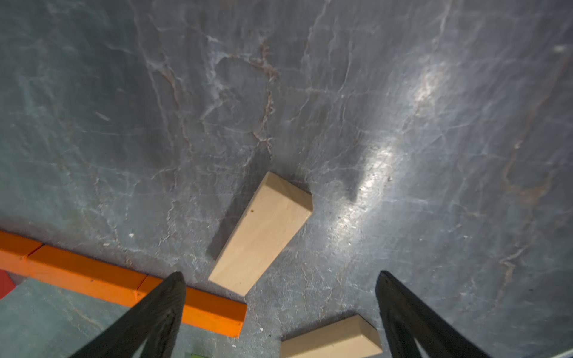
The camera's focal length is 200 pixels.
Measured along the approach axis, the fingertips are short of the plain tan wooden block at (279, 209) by 0.026 m.
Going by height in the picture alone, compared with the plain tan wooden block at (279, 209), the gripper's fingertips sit lower.
